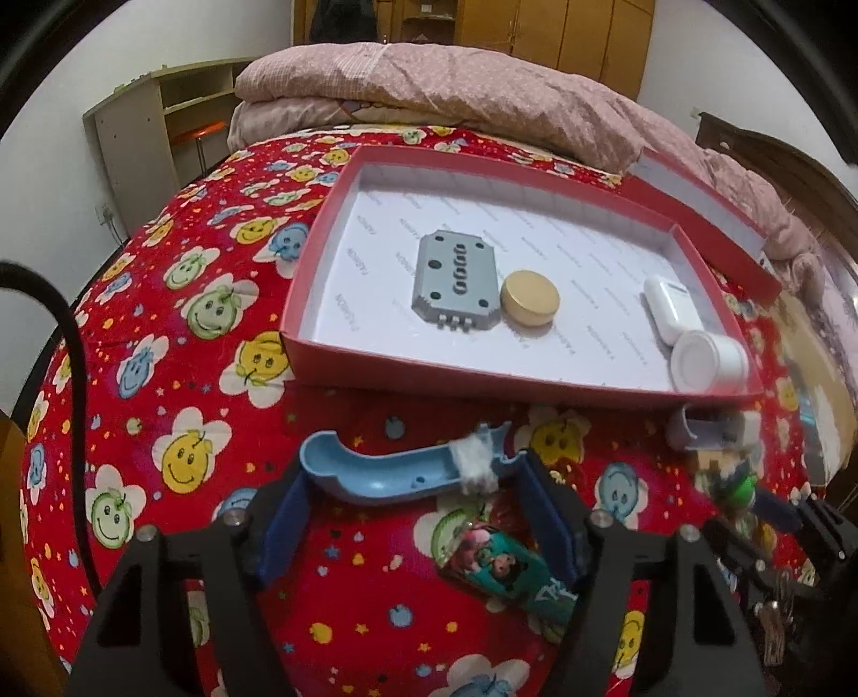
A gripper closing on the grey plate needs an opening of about 0.042 metres.
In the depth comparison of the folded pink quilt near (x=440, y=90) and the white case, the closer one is the white case.
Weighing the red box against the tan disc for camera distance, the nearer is the red box.
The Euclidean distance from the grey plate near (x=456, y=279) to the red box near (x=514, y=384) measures 0.072 metres.
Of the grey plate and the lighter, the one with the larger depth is the grey plate.
